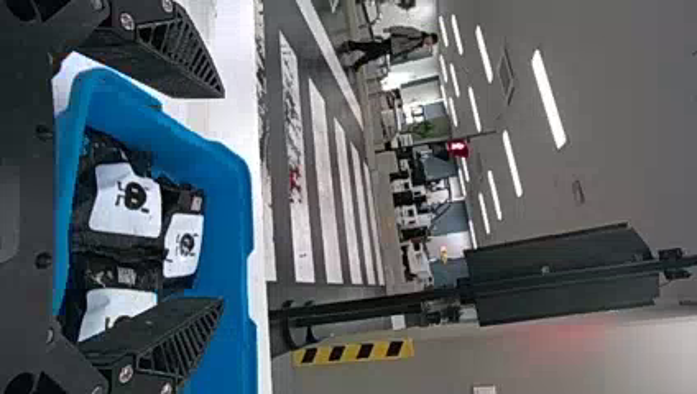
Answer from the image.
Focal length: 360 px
Prompt: What's the straight distance from point (355,142) over to point (424,130)? I need it in feet. Reply in plain English.
Response: Roughly 7.1 feet.

Prompt: From point (607,102), how far is point (674,40)? I need it in feet. Reply in plain English.
Response: The distance is about 2.9 feet.

Prompt: Of point (424,130) and point (674,40), is the latter farther from the camera? Write 1 for yes and 0 for no.
Response: 0

